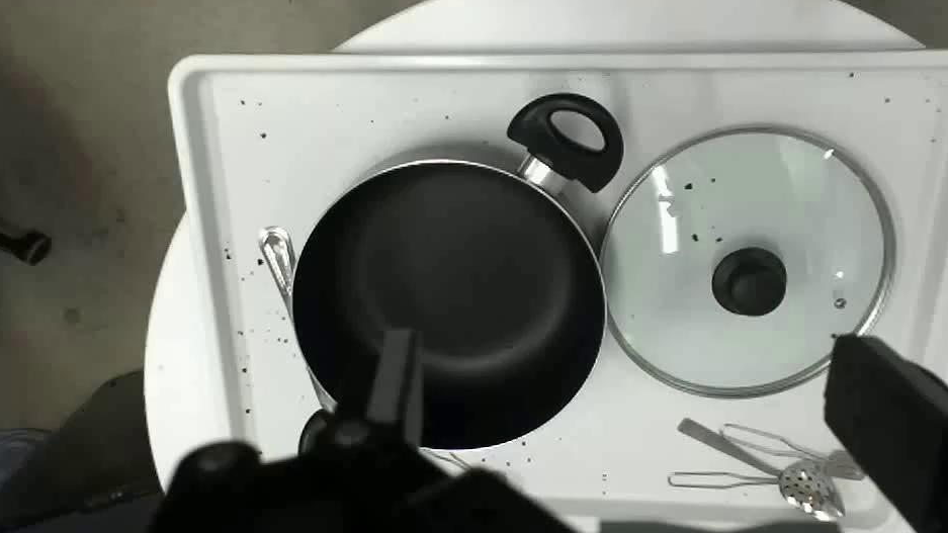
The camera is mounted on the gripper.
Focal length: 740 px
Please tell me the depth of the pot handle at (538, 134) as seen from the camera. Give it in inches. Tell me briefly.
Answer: From the viewpoint of this photo, the pot handle at (538, 134) is 20.9in away.
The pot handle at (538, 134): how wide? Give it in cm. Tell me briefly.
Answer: The width of the pot handle at (538, 134) is 5.7cm.
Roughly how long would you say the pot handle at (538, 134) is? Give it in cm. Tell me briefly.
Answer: The estimate for the length of the pot handle at (538, 134) is 8.1cm.
